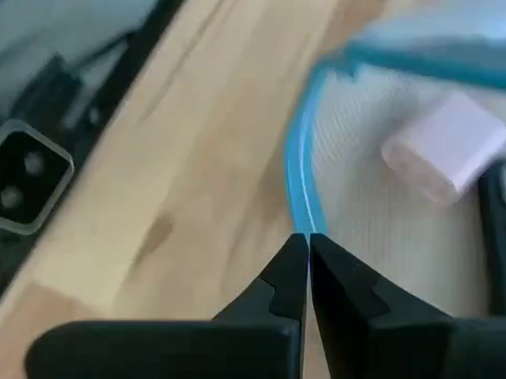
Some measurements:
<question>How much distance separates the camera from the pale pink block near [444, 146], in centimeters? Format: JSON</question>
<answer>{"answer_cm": 17.5}</answer>
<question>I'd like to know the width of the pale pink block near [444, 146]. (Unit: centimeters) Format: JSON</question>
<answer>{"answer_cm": 4.4}</answer>
